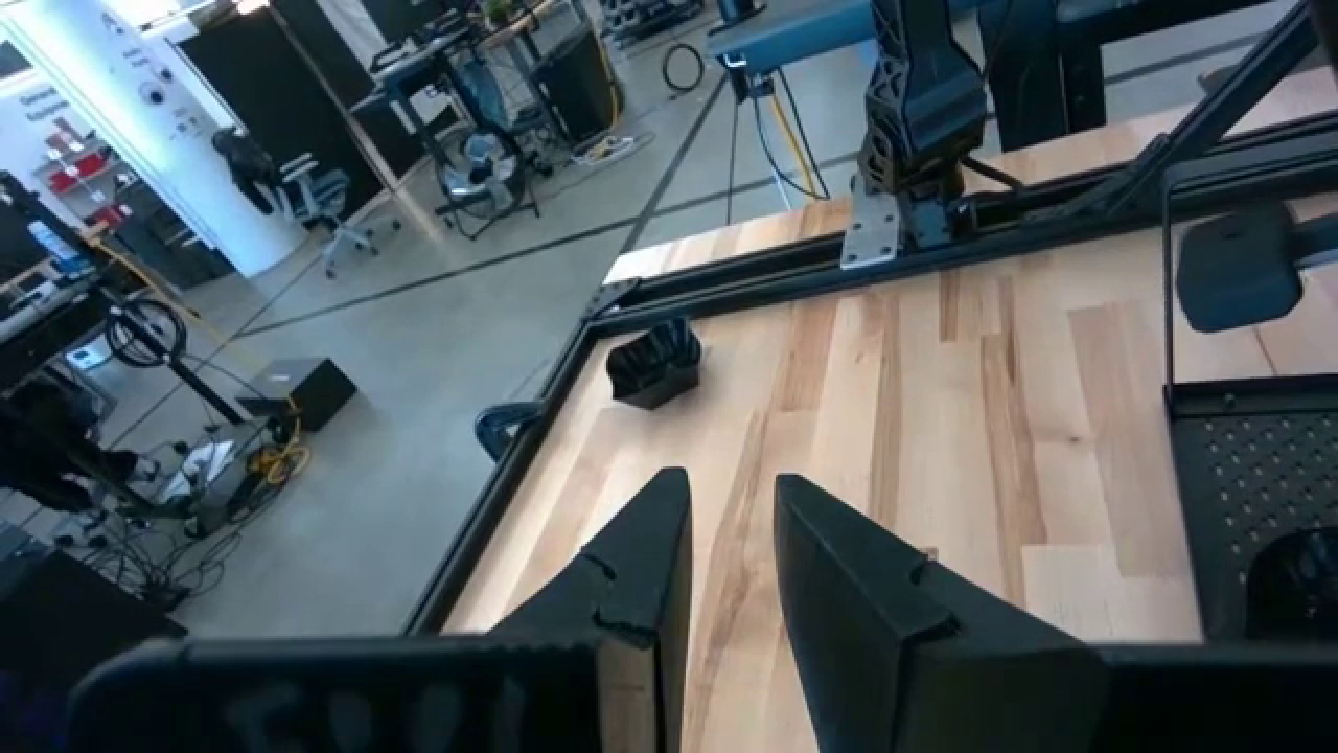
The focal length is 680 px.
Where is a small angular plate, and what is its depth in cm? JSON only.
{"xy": [653, 364], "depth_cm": 60.0}
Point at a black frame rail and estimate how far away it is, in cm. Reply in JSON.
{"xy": [515, 459], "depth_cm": 61.8}
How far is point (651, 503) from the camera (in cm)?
9.2
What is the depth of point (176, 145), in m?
4.162
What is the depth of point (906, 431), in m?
0.462
